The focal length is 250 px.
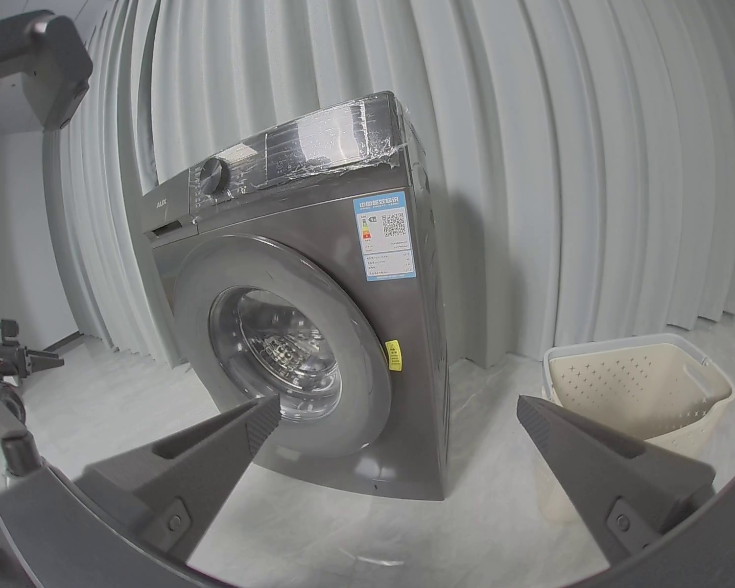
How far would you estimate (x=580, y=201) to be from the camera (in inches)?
25.64

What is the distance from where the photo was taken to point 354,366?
0.40 metres

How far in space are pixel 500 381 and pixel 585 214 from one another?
68.9 cm

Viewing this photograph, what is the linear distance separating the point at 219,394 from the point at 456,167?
0.95 metres

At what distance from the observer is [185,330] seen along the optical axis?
487 mm

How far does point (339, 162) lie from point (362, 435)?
1.583 feet

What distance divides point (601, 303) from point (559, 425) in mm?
1079

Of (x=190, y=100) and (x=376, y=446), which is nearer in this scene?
(x=376, y=446)

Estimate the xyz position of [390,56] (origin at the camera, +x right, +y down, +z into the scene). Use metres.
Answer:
(0.055, -0.767, 0.616)

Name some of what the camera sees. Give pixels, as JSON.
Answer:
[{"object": "machine", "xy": [295, 335]}, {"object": "basket", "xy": [637, 384]}]

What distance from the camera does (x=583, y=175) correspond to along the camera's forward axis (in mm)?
611

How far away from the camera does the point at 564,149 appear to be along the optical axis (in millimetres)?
606

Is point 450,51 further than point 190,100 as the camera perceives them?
No

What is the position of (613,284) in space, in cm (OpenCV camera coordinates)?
(93.2, -1.6, 70.9)

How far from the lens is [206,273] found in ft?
1.41

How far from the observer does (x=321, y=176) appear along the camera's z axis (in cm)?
30.1

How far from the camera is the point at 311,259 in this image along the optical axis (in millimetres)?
362

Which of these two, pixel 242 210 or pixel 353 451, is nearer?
pixel 242 210
